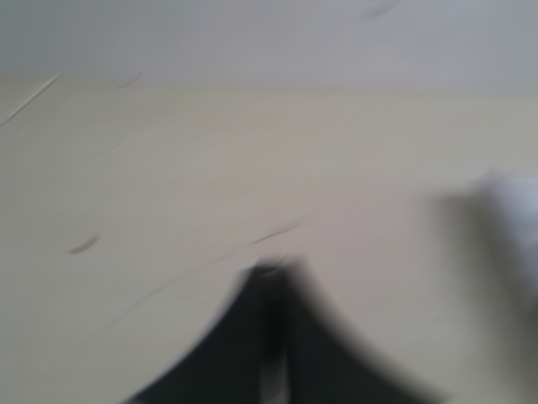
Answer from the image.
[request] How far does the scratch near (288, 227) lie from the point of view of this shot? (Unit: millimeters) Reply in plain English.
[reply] Close to 396mm.
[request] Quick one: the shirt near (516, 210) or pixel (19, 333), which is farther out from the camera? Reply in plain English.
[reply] That's the shirt near (516, 210).
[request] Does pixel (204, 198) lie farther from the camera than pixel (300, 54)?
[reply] No.
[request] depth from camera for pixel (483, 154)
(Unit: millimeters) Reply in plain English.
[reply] 517mm or so.
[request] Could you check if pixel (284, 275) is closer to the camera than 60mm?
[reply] No.
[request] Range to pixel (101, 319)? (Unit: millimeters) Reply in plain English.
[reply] Its depth is about 310mm.
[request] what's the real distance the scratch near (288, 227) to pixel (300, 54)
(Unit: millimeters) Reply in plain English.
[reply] Roughly 346mm.
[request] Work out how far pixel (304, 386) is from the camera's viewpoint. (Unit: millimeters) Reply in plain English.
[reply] Pixel (304, 386) sits about 62mm away.
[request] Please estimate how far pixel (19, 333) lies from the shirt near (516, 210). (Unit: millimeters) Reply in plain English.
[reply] I get 416mm.
